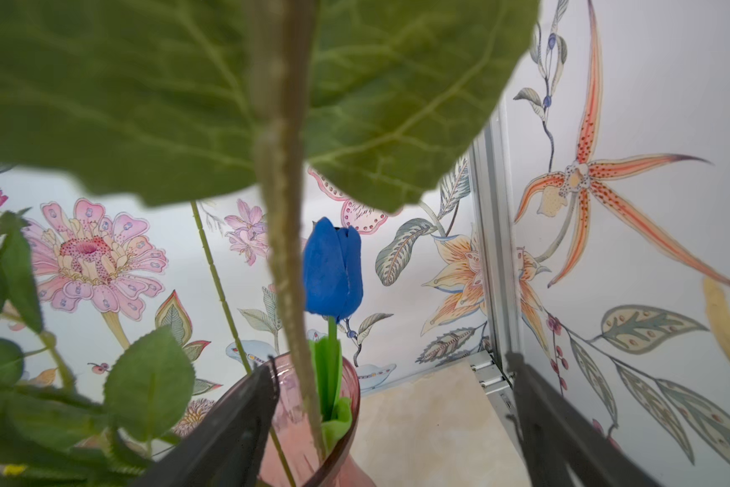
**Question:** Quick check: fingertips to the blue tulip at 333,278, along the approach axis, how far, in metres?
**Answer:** Around 0.041 m

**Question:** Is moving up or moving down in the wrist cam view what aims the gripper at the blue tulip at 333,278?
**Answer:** Up

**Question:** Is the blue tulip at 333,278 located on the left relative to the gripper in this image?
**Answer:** Yes

